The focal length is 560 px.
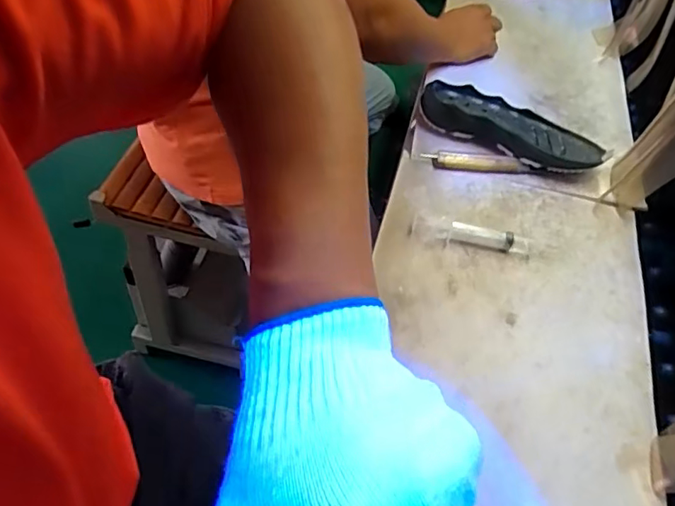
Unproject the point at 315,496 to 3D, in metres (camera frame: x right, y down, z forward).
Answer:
(-0.008, 0.087, 0.200)

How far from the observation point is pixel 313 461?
0.21 metres

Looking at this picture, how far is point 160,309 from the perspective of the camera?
1167 millimetres

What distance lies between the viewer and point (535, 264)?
628 millimetres

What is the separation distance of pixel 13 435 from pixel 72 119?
0.529 ft

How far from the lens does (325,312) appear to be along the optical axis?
253mm

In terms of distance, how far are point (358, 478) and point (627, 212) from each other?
2.043 feet

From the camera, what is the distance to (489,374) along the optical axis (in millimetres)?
530

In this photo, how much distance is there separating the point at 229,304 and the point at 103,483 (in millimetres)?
825

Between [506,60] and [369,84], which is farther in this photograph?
[369,84]

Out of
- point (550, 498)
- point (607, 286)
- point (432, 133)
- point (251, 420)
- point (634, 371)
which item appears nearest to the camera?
point (251, 420)

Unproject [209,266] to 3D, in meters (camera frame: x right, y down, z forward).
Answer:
(-0.278, 0.030, 1.211)

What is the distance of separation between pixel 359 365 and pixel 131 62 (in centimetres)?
17.0

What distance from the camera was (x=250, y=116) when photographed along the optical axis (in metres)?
0.28

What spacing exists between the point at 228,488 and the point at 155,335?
1064mm

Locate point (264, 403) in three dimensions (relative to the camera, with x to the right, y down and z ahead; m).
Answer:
(-0.031, 0.064, 0.239)

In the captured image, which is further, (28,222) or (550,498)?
(550,498)

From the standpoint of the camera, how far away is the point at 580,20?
101.2 cm

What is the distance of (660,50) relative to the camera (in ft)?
2.78

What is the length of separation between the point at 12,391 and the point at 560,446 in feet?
1.42

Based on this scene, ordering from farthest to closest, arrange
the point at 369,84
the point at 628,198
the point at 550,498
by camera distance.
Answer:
1. the point at 369,84
2. the point at 628,198
3. the point at 550,498

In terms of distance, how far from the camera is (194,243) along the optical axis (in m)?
0.94

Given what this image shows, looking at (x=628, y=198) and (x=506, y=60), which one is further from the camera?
(x=506, y=60)
